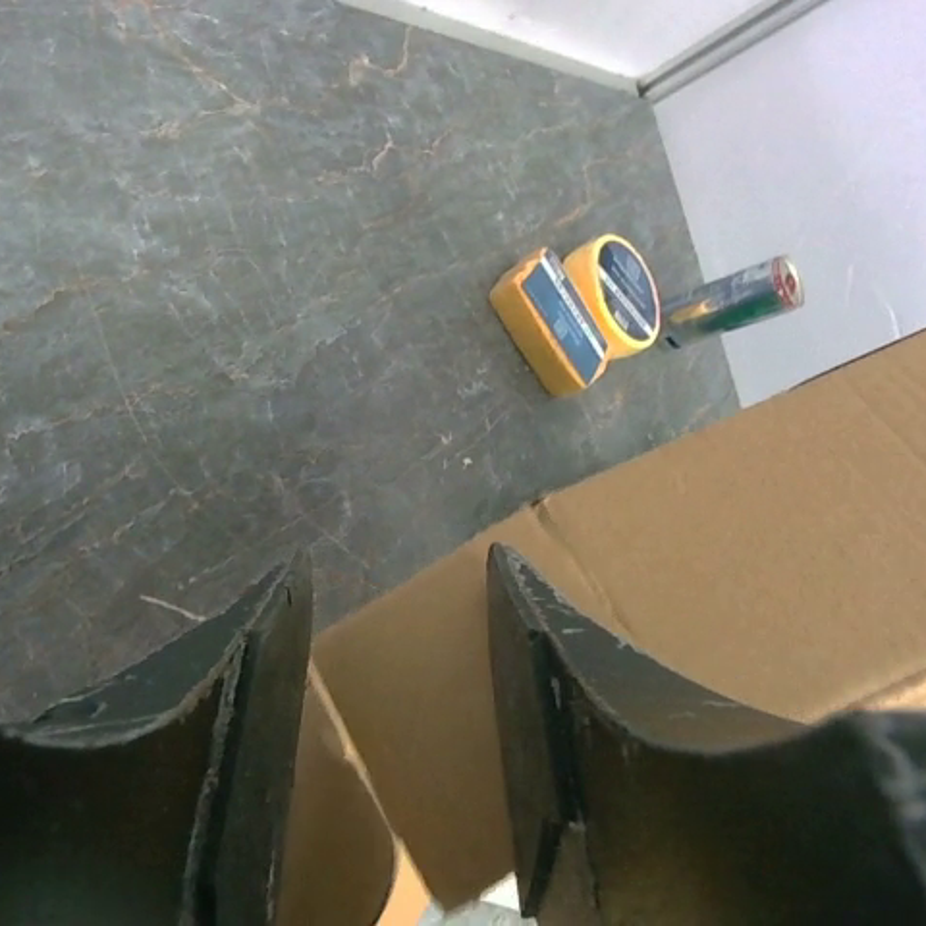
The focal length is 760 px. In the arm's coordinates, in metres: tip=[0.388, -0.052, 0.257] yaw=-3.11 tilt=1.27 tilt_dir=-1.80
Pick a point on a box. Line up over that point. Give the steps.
Box: pixel (805, 554)
Where the gripper would land: (42, 645)
Error right in the image ≈ 0.050 m
Error up in the image ≈ -0.002 m
Image right, in the arm's axes = (cos(yaw), sin(yaw)) = (cos(-3.11), sin(-3.11)) = (-1.000, -0.032)
Image up, in the arm's axes = (-sin(yaw), cos(yaw)) = (0.032, -1.000)
Move = error right × image right + error up × image up = 0.050 × (-1.000, -0.032) + (-0.002) × (0.032, -1.000) = (-0.050, 0.000) m
Goal = tip + move = (0.388, -0.052) + (-0.050, 0.000) = (0.338, -0.052) m
Distance to move = √((-0.050)² + 0.000²) = 0.050 m
Lined up before the move (within 0.02 m)? 0.050 ≥ 0.02, so no
